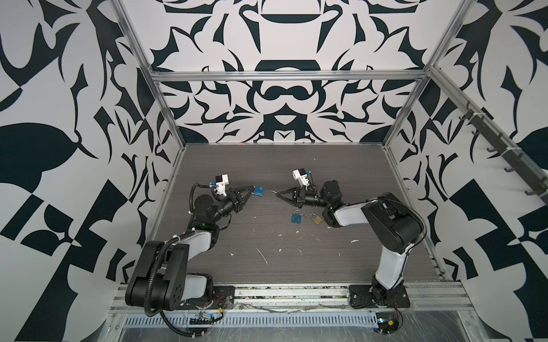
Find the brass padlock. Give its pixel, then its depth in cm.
(317, 220), 94.7 cm
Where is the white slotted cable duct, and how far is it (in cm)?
(290, 319), 71.9 cm
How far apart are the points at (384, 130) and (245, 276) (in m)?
1.040
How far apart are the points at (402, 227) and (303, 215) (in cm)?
47.6
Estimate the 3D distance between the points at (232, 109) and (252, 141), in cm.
23.9
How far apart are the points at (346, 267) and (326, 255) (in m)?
0.083
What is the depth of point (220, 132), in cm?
122.9
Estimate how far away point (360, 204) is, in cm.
62.1
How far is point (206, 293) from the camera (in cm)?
66.0
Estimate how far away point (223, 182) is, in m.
0.793
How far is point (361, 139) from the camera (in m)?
1.275
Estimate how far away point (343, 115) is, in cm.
115.3
